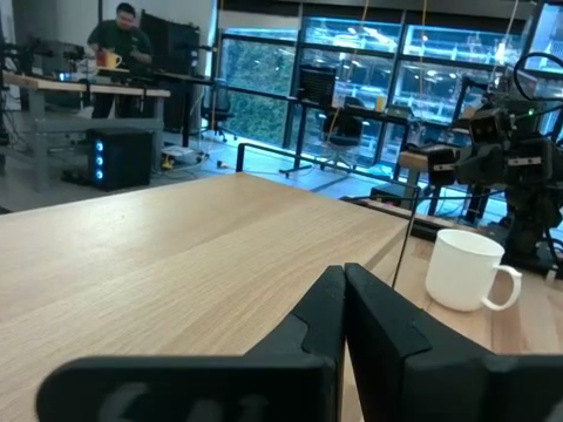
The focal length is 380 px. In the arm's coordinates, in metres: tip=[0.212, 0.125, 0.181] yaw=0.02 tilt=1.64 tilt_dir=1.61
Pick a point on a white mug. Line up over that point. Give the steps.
White mug: pixel (465, 261)
Going straight down, the gripper lands: below the image
Gap right in the image ≈ 0.211 m
Gap up in the image ≈ 0.352 m
Image right, in the arm's axes = (cos(yaw), sin(yaw)) = (cos(0.02), sin(0.02)) = (1.000, 0.020)
Image up, in the arm's axes = (-sin(yaw), cos(yaw)) = (-0.020, 1.000)
Move = gap right × image right + gap up × image up = 0.211 × (1.000, 0.020) + 0.352 × (-0.020, 1.000) = (0.204, 0.356) m
Goal = tip + move = (0.212, 0.125) + (0.204, 0.356) = (0.416, 0.481) m
Length of the move = √(0.204² + 0.356²) = 0.410 m
Lined up before the move (within 0.02 m)? 0.410 ≥ 0.02, so no
